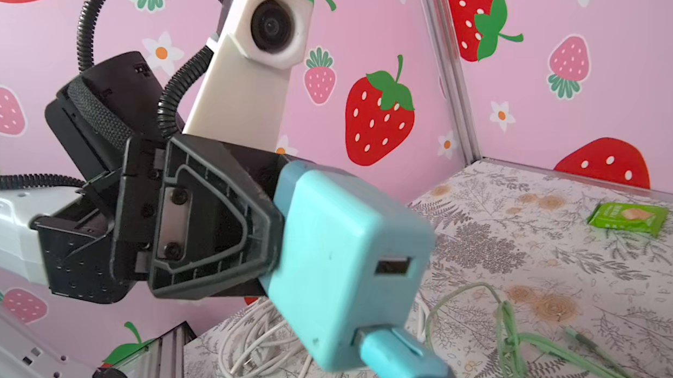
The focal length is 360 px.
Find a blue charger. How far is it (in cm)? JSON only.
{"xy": [346, 269], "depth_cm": 8.5}
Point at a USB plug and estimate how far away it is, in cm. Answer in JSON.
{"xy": [402, 365], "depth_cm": 7.9}
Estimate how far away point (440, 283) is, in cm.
53.8
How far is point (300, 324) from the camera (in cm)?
9.8
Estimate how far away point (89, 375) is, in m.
0.397
